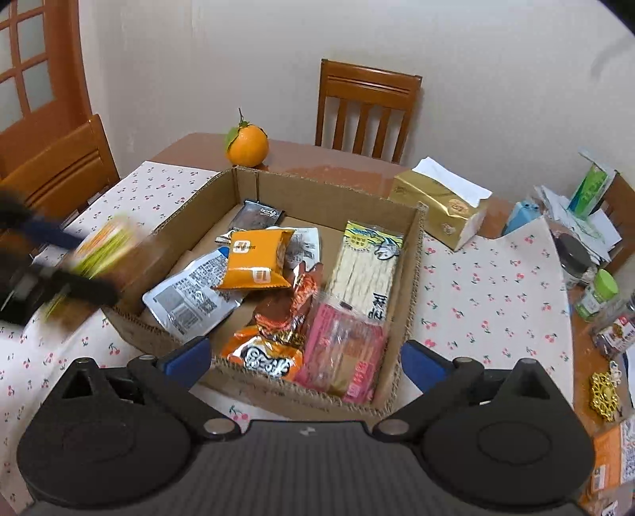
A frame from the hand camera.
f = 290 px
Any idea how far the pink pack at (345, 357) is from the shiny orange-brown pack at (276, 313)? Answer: 7 centimetres
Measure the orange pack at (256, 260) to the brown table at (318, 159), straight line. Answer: 36 centimetres
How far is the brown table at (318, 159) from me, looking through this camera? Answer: 55 centimetres
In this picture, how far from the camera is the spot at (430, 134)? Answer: 103 centimetres
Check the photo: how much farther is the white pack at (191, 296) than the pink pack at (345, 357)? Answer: 5 centimetres
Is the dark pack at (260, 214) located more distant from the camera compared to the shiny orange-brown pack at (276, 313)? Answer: yes
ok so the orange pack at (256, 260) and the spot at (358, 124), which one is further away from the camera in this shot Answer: the spot at (358, 124)
